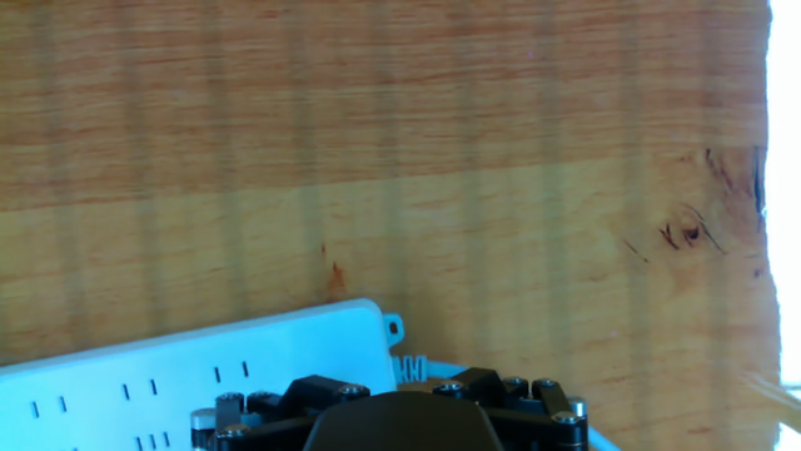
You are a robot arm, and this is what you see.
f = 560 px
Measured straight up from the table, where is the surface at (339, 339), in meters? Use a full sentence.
Measured up from the table, the surface at (339, 339) is at 0.025 m.
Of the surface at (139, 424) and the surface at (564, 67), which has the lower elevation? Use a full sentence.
The one that's lower is the surface at (564, 67).
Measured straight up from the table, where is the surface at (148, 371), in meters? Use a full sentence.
Relative to the table, the height of the surface at (148, 371) is 0.028 m.
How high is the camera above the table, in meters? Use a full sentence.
The camera is 0.275 m above the table.
